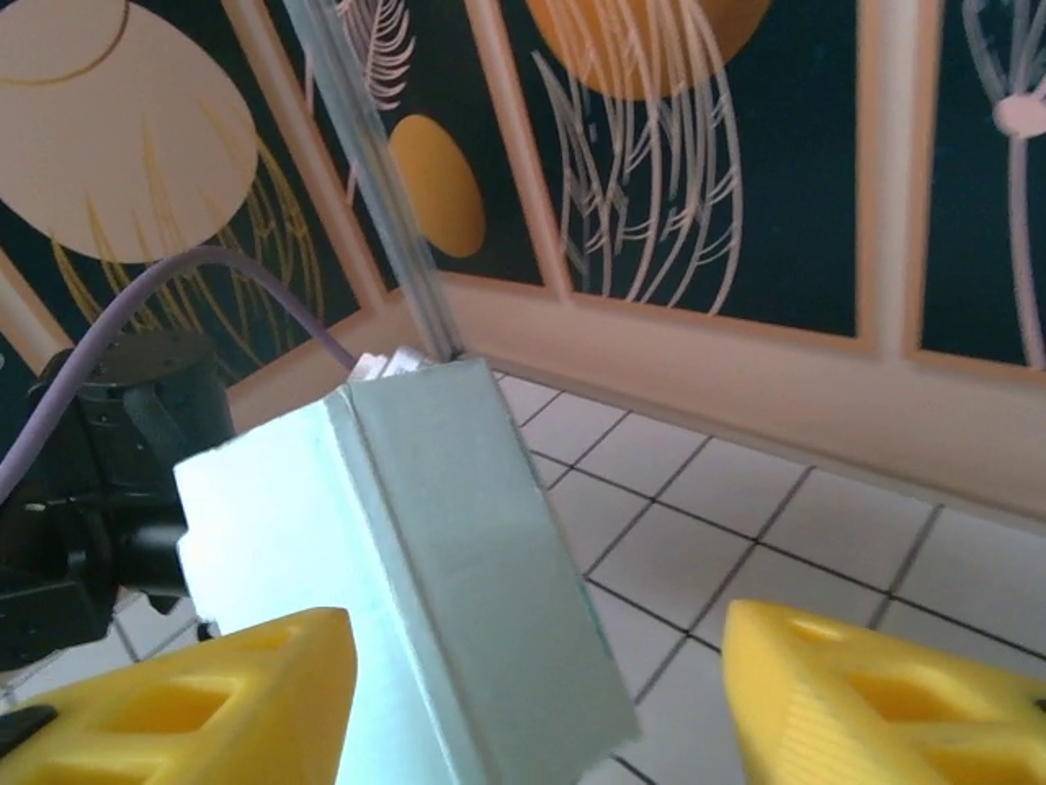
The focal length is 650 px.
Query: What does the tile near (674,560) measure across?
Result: About 0.087 m
